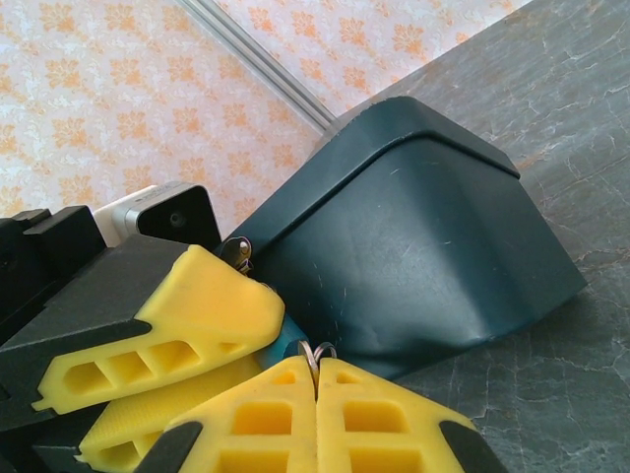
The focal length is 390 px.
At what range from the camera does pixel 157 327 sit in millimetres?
96

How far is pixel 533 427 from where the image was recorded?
0.16 m

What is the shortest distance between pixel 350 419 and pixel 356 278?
5.2cm

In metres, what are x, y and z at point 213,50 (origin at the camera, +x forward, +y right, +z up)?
(0.736, -0.204, 0.351)

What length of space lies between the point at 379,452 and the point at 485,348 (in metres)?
0.17

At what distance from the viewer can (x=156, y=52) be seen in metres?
0.69

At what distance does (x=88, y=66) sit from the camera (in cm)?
63.6

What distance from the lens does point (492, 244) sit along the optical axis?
103 mm

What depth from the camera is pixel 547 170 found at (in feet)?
0.81

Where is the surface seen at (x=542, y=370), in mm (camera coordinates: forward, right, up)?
(175, 103, -63)

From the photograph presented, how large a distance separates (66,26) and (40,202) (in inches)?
11.54

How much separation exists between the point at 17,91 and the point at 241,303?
27.26 inches

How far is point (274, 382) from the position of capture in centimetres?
7.8

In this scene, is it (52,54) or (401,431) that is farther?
(52,54)

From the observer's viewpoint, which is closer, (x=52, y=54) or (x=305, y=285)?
(x=305, y=285)

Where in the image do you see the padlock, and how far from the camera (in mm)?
(285,341), 112 mm

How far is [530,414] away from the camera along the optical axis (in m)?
0.17

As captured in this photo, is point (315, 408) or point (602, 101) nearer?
point (315, 408)

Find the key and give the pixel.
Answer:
[318, 351]
